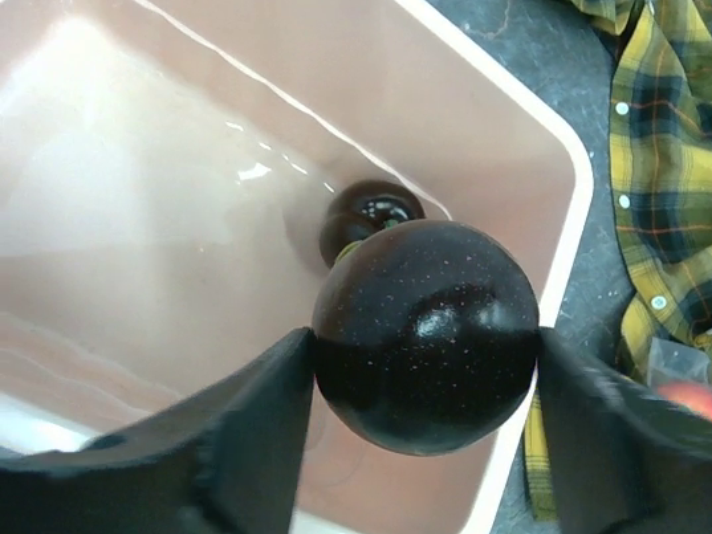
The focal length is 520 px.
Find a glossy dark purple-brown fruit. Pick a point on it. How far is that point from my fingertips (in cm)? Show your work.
Where the fingertips would meet: at (424, 339), depth ≈ 14.9 cm
Glossy dark purple-brown fruit: at (426, 318), depth ≈ 12.3 cm
Ahead = object depth − fingertip depth = 12.3 − 14.9 = -2.6 cm
Right of the fingertips ≈ 0.1 cm
Down from the fingertips ≈ -0.8 cm
Distance = √(ahead² + right² + down²) = √((-2.6)² + 0.1² + (-0.8)²) = 2.7 cm
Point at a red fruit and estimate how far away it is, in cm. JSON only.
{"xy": [691, 395], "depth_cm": 37.9}
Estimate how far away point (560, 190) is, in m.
0.256
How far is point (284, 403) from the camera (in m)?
0.114
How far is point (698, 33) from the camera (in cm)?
53.6
